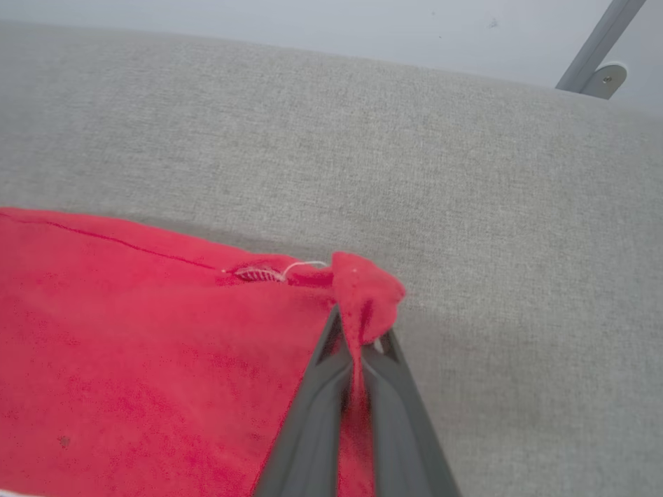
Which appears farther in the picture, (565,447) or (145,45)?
(145,45)

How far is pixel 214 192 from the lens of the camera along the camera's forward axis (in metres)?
0.211

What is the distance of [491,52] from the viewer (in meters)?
0.392

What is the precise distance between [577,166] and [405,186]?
0.126 meters

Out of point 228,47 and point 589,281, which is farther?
point 228,47

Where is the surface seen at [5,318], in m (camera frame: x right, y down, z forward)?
(-0.159, 0.034, 0.169)

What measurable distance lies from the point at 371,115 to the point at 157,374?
20.3cm

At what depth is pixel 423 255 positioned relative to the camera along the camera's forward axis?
196 mm

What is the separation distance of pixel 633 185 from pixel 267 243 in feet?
0.823

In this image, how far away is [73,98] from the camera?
0.246 m

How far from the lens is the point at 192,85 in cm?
25.1

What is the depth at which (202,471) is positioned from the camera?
0.144 m

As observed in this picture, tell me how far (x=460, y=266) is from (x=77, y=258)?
7.99 inches

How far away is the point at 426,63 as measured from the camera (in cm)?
41.5

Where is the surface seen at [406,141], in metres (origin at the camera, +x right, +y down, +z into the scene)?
(0.051, -0.073, 0.232)

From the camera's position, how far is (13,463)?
0.479 ft

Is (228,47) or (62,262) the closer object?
(62,262)
